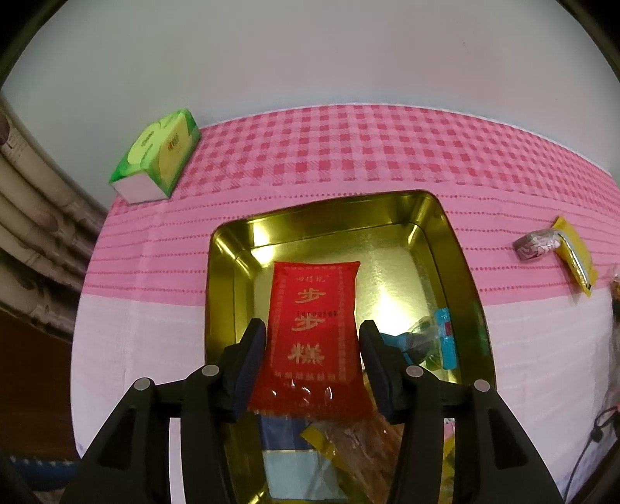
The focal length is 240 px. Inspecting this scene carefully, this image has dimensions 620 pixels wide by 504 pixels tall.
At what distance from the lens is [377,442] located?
11.3 centimetres

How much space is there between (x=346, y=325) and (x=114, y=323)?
0.263 m

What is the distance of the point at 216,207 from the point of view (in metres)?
0.242

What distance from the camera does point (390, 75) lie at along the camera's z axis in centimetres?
24.1

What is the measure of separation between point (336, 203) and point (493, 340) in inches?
6.74

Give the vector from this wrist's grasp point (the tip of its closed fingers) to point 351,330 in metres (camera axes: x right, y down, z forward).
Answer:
(0.021, 0.000, -0.013)

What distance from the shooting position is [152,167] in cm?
22.4

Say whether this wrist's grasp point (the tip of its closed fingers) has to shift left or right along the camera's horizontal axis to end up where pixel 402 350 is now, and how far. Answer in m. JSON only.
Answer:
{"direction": "right", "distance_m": 0.060}

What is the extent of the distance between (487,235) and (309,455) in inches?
9.46

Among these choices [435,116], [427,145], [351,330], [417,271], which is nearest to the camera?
[351,330]

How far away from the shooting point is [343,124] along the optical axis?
271 millimetres

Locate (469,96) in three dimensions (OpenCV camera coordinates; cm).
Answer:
(24.4, -25.3, 23.6)

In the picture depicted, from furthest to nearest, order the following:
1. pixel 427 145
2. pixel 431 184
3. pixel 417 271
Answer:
pixel 427 145
pixel 431 184
pixel 417 271

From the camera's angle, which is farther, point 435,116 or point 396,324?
point 435,116

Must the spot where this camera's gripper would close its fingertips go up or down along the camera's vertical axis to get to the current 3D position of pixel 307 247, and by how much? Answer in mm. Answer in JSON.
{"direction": "up", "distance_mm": 47}

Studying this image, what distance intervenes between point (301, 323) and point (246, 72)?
0.333 m

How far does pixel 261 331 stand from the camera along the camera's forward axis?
10.6cm

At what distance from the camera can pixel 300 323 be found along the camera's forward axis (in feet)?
0.401

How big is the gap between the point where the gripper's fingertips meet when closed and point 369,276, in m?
0.075

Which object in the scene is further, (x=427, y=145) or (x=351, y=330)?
(x=427, y=145)

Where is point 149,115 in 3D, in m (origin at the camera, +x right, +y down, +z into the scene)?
(-0.282, -0.256, 0.288)

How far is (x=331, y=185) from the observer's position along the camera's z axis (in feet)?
0.753

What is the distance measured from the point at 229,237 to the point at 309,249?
0.066m

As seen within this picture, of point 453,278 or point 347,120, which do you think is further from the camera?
point 347,120

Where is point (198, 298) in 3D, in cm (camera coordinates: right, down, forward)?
(-10.3, 3.4, 20.1)

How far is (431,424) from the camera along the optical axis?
50 millimetres

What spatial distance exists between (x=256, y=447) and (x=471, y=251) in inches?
9.42
